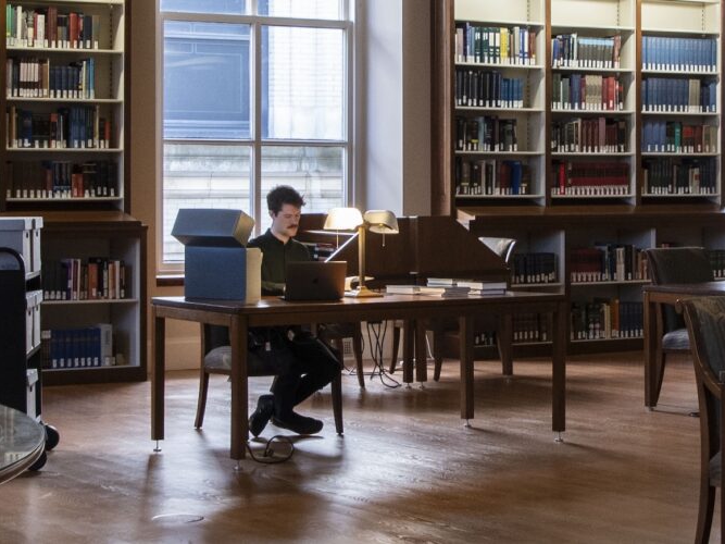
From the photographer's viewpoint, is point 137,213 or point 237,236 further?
point 137,213

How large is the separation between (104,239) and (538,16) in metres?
3.20

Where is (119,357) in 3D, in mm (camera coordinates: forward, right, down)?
(8633, -1384, 487)

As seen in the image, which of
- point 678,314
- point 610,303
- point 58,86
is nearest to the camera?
point 678,314

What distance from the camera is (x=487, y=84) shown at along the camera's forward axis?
9.61 meters

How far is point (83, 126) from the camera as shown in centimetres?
854

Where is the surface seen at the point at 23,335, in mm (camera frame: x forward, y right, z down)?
(5580, -1239, 233)

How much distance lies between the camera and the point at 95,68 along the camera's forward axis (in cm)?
864

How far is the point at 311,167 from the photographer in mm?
9754

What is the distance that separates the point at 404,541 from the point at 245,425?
138 cm

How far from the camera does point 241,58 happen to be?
31.2 ft

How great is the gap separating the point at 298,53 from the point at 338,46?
28 cm

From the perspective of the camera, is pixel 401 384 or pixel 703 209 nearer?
pixel 401 384

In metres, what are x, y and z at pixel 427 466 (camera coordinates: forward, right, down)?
(5.68, 0.25, 0.74)

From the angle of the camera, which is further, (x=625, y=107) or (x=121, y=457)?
(x=625, y=107)

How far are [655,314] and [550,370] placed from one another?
6.28 ft

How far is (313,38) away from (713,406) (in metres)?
6.26

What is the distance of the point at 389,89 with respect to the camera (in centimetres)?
951

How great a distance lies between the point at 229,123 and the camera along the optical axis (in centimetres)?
954

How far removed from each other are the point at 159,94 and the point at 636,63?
10.4 feet

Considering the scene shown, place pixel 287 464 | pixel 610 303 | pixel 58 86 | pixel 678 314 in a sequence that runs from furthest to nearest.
1. pixel 610 303
2. pixel 58 86
3. pixel 678 314
4. pixel 287 464

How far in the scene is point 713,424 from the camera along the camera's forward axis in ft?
12.7

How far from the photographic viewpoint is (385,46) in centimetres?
954
